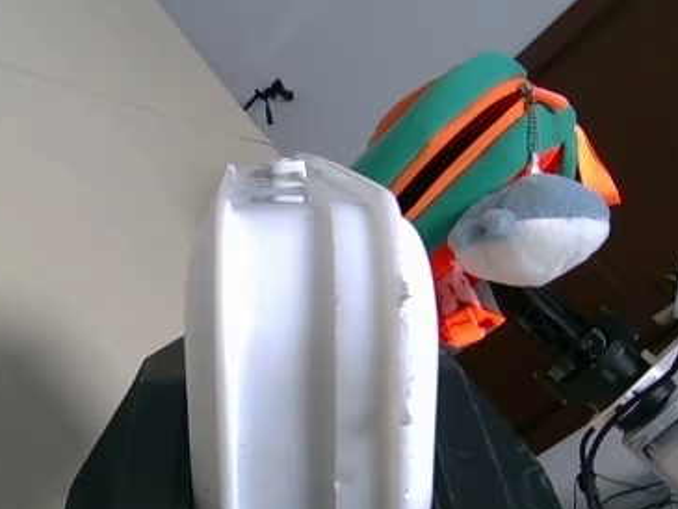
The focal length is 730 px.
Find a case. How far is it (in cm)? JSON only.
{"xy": [305, 402], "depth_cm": 8.3}
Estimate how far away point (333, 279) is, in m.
0.083
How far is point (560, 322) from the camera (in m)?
0.525
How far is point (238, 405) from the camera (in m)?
0.083
